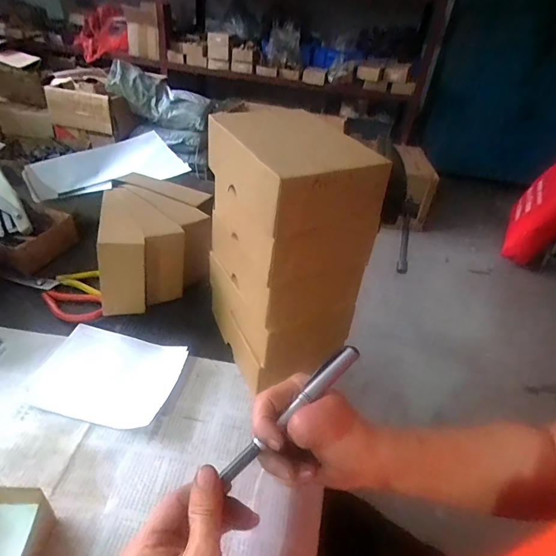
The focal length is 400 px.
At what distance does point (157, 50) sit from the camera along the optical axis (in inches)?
85.57

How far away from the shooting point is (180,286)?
1.880 feet

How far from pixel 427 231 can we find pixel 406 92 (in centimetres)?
82.0

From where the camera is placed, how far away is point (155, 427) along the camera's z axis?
43.4 centimetres

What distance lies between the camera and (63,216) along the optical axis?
2.181ft

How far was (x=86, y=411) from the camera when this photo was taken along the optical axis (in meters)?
0.439

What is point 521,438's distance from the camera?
13.98 inches

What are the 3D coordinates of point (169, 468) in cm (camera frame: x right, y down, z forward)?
(-11.1, 19.3, 40.2)

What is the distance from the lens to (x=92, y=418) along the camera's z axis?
1.422 ft

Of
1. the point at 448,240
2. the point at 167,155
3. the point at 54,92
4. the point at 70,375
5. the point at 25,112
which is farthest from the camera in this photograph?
the point at 448,240

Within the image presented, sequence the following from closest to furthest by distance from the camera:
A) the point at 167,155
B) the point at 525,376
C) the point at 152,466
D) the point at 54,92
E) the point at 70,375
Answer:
the point at 152,466, the point at 70,375, the point at 167,155, the point at 525,376, the point at 54,92

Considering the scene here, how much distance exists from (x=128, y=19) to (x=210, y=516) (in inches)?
100.17

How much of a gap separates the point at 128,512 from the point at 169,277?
285 millimetres

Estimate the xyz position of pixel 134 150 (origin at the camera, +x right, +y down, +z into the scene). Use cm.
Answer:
(-28.4, -25.3, 78.4)

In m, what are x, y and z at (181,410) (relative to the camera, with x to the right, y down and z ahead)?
(-0.110, 0.152, 0.452)

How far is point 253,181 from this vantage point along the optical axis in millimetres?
349

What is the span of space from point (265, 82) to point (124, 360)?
1964 mm

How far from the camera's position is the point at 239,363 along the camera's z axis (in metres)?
0.502

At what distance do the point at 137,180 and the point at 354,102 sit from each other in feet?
6.877

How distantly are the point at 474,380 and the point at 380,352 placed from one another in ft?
1.048

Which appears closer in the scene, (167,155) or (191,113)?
(167,155)

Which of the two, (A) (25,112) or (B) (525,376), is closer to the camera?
(B) (525,376)

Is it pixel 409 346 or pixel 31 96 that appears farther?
pixel 31 96
